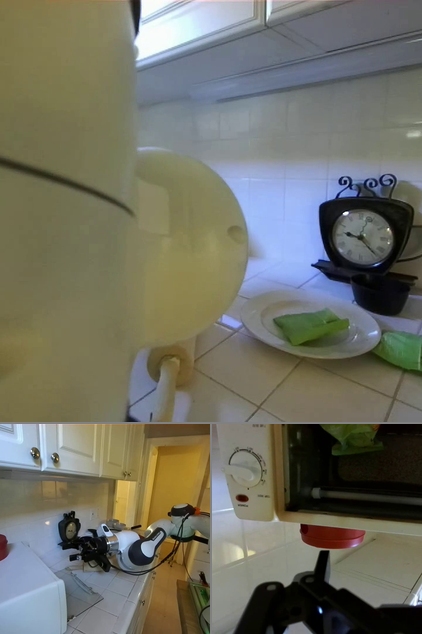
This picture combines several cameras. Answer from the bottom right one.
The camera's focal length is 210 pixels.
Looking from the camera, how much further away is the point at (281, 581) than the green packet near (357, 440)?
0.282 m
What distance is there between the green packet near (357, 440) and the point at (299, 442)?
0.083 m
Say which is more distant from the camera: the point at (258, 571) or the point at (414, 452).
The point at (258, 571)
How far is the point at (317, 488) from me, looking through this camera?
0.358 m
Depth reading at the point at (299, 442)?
0.292 m
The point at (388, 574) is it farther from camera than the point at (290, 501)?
Yes
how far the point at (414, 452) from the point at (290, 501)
0.281 m
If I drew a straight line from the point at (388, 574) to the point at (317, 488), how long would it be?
0.481 m
